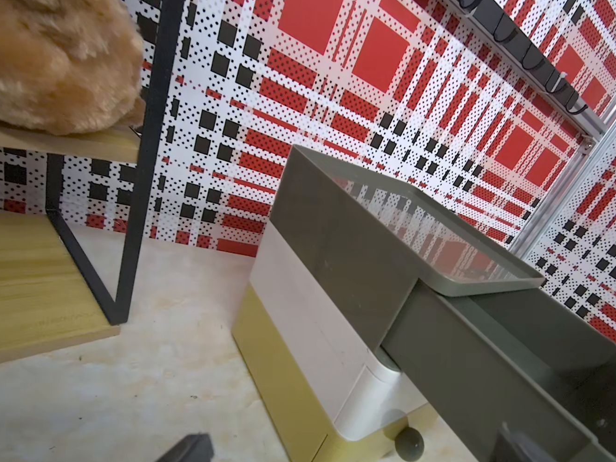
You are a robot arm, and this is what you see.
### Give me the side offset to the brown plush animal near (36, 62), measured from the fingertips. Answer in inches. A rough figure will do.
Left 6in

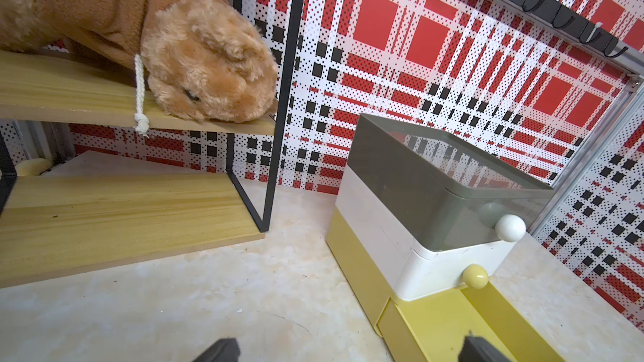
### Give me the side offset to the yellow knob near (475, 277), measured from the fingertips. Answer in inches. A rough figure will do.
Right 6in

